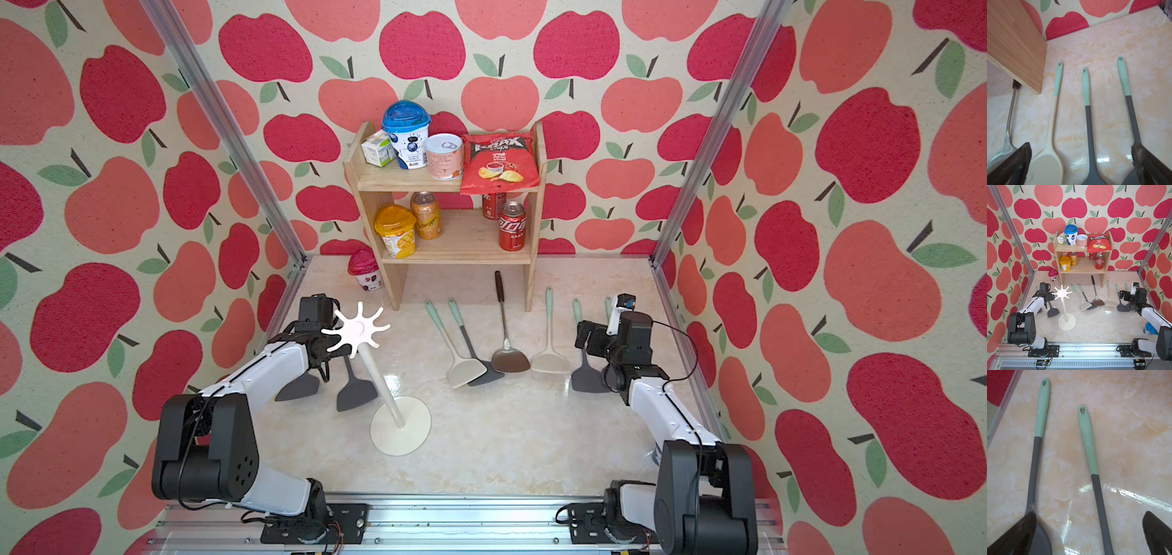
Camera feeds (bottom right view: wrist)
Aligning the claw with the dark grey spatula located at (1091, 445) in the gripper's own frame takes 0.1 cm right and 2.0 cm up.
